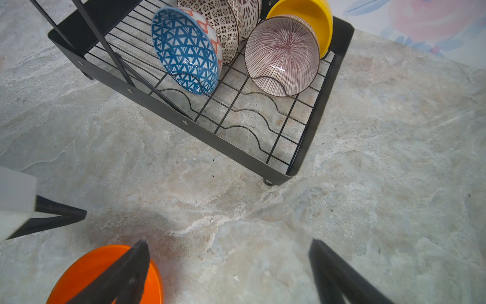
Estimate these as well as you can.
> to bring the dish rack near (260, 128) to the orange bowl near (95, 262), closer to camera or farther from camera?
closer
> Would the gripper fingertips undershoot the yellow bowl near (312, 11) given a forward move of 530 millimeters? True or false?
false
> which way would the orange bowl near (95, 262) have to go, left or right, to be in the middle of the frame horizontally?
right
> Going by the photo, to move the dish rack near (260, 128) to where the orange bowl near (95, 262) is, would you go right or left?
left
